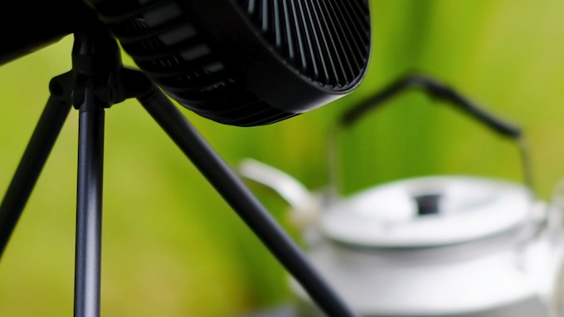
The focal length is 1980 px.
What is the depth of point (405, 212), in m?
0.827
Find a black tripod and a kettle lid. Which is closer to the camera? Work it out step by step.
Black tripod: at (89, 106), depth: about 64.9 cm
Kettle lid: at (427, 212), depth: about 82.0 cm
Comparison: 64.9 < 82.0
Closer: black tripod
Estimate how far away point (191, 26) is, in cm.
57.2
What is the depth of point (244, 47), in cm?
57.6
